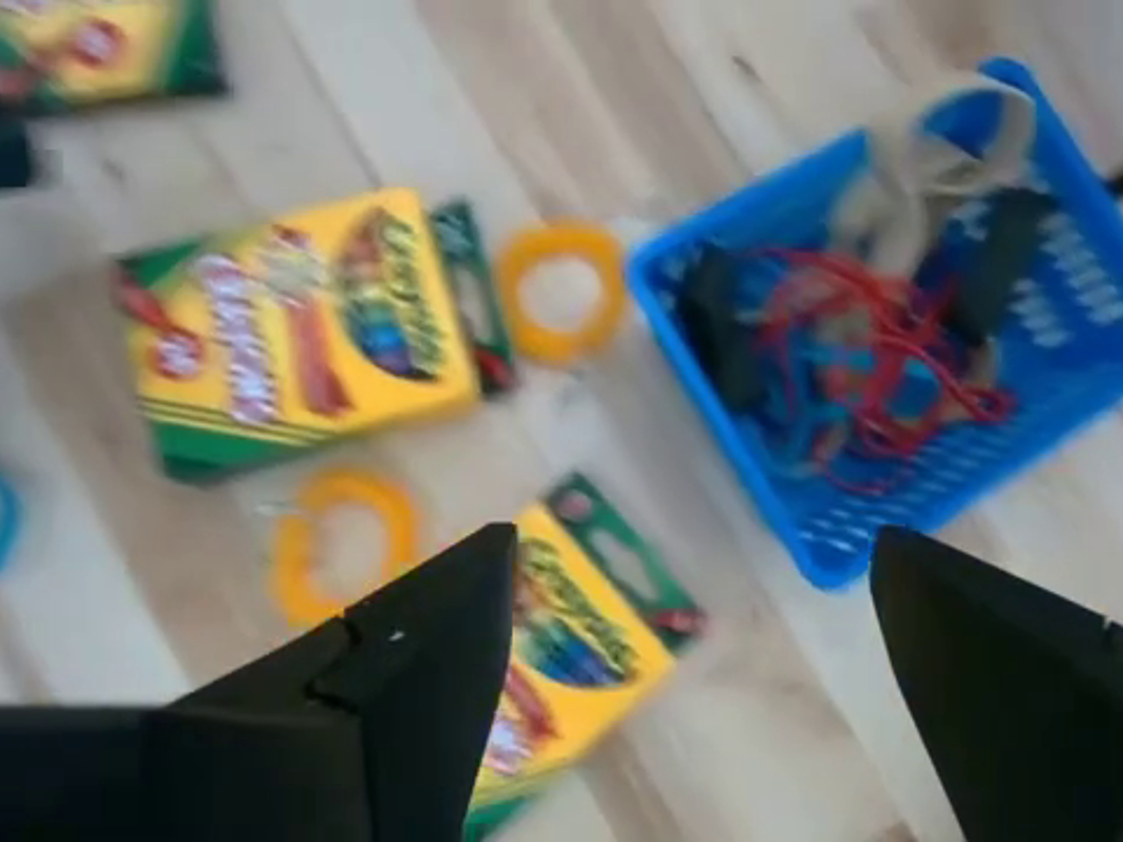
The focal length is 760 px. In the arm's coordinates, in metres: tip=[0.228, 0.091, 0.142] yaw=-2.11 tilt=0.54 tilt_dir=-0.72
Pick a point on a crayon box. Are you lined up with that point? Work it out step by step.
Crayon box: pixel (307, 328)
Spot straight below the gripper: (606, 553)
Error right in the picture ≈ -0.096 m
Error up in the picture ≈ 0.069 m
Picture right, in the arm's axes = (cos(yaw), sin(yaw)) = (cos(-2.11), sin(-2.11)) = (-0.513, -0.858)
Picture up, in the arm's axes = (-sin(yaw), cos(yaw)) = (0.858, -0.513)
Move = error right × picture right + error up × picture up = -0.096 × (-0.513, -0.858) + 0.069 × (0.858, -0.513) = (0.108, 0.047) m
Target = tip + move = (0.228, 0.091) + (0.108, 0.047) = (0.336, 0.138) m
Distance to move = √(0.108² + 0.047²) = 0.118 m
Lined up (within 0.02 m)? 0.118 ≥ 0.02, so no
